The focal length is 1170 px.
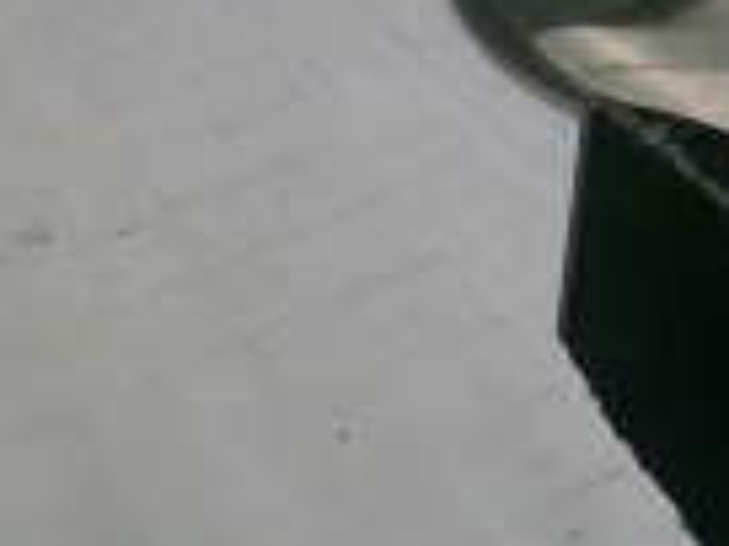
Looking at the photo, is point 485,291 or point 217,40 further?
point 217,40

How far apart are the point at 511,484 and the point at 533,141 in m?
0.092

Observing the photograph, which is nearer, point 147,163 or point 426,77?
point 147,163

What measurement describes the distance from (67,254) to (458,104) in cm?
10.4

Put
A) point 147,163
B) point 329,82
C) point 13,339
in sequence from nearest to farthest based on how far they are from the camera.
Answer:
1. point 13,339
2. point 147,163
3. point 329,82

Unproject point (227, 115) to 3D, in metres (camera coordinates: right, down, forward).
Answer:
(-0.034, -0.039, 0.286)

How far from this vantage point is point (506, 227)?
270 mm

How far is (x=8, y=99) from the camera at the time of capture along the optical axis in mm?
285

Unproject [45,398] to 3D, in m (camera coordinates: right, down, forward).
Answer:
(-0.064, 0.026, 0.232)

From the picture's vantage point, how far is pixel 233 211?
0.267 meters

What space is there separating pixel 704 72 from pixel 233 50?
11.6cm

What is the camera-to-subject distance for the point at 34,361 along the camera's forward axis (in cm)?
23.7

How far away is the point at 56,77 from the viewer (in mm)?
292

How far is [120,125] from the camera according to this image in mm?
282

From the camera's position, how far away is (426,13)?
0.315 m

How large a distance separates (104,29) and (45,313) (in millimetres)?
95

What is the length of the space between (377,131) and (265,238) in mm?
43

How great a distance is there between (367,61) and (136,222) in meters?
0.078

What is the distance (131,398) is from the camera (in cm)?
23.4

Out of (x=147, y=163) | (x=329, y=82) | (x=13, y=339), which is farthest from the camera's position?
(x=329, y=82)

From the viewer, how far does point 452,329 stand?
0.824 ft

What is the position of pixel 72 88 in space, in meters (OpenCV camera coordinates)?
(-0.075, -0.047, 0.289)

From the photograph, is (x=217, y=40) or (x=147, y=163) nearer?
(x=147, y=163)
